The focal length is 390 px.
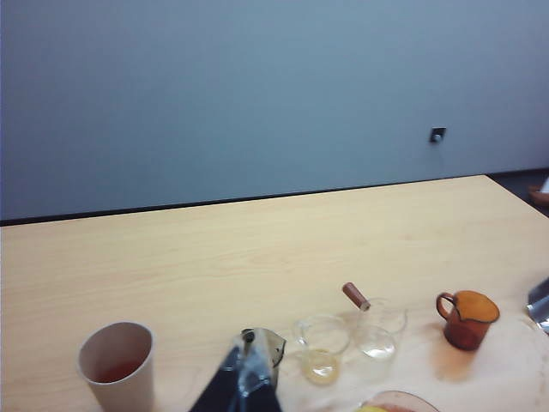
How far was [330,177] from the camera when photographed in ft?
7.353

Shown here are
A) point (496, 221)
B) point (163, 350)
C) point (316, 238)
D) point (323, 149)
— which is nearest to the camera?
point (163, 350)

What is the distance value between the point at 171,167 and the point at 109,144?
0.296m

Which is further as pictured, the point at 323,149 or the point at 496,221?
the point at 323,149

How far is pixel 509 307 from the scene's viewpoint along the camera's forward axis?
0.609 m

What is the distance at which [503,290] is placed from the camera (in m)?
0.641

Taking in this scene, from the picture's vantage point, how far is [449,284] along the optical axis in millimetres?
643

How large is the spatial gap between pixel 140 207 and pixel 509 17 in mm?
2115

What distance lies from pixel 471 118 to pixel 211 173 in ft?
5.043

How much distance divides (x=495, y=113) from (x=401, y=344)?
2.219 meters

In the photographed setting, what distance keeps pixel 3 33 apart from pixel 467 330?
5.860 ft

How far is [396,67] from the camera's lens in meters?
1.945

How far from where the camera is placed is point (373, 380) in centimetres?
48.8

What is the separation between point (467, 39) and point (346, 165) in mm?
860

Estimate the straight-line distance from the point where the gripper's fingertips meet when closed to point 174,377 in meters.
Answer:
0.433

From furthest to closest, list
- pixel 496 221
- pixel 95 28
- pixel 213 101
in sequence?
1. pixel 213 101
2. pixel 95 28
3. pixel 496 221

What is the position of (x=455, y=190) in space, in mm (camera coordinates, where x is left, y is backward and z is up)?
(-405, -914, 40)

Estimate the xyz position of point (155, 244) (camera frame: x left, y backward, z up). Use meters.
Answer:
(0.221, -0.684, -0.065)

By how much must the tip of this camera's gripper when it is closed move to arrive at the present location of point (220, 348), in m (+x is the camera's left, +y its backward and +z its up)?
(0.071, -0.418, -0.148)

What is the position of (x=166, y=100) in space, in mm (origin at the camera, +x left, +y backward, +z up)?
(514, -1745, 474)

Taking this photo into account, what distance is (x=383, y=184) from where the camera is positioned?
2.405m

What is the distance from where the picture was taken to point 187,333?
53.1 centimetres

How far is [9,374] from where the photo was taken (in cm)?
46.2

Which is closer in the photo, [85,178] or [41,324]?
[41,324]

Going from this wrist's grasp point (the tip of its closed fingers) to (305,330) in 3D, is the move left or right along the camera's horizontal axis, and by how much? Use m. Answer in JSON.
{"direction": "right", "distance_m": 0.043}

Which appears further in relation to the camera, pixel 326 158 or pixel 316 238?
pixel 326 158

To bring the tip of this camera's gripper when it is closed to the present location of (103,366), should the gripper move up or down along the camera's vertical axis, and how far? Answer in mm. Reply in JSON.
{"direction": "down", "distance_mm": 133}
